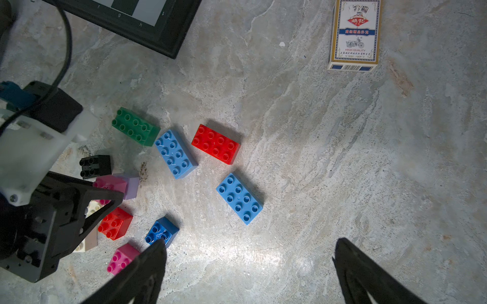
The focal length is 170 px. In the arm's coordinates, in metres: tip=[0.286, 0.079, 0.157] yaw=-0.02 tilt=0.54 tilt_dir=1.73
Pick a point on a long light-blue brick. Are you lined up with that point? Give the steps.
Long light-blue brick: at (239, 198)
Spot straight below the gripper: (260, 195)
Error right in the picture ≈ -0.027 m
Error up in the picture ≈ -0.001 m
Picture right, in the arm's axes = (cos(yaw), sin(yaw)) = (cos(-0.02), sin(-0.02)) = (1.000, -0.020)
Picture up, in the arm's axes = (-sin(yaw), cos(yaw)) = (0.020, 1.000)
Move = error right × picture right + error up × picture up = -0.027 × (1.000, -0.020) + (-0.001) × (0.020, 1.000) = (-0.027, 0.000) m
New position = tip + move = (0.286, 0.079) + (-0.027, 0.000) = (0.259, 0.079) m
Distance to move = √((-0.027)² + 0.000²) = 0.027 m
Lined up (within 0.02 m)? 0.027 ≥ 0.02, so no
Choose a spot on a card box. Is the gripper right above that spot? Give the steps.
Card box: at (353, 37)
Spot straight below the gripper: (260, 195)
Error right in the picture ≈ 0.124 m
Error up in the picture ≈ 0.200 m
Picture right, in the arm's axes = (cos(yaw), sin(yaw)) = (cos(-0.02), sin(-0.02)) = (1.000, -0.020)
Picture up, in the arm's axes = (-sin(yaw), cos(yaw)) = (0.020, 1.000)
Move = error right × picture right + error up × picture up = 0.124 × (1.000, -0.020) + 0.200 × (0.020, 1.000) = (0.128, 0.198) m
New position = tip + move = (0.286, 0.079) + (0.128, 0.198) = (0.414, 0.277) m
Distance to move = √(0.128² + 0.198²) = 0.236 m
Lined up (within 0.02 m)? 0.236 ≥ 0.02, so no
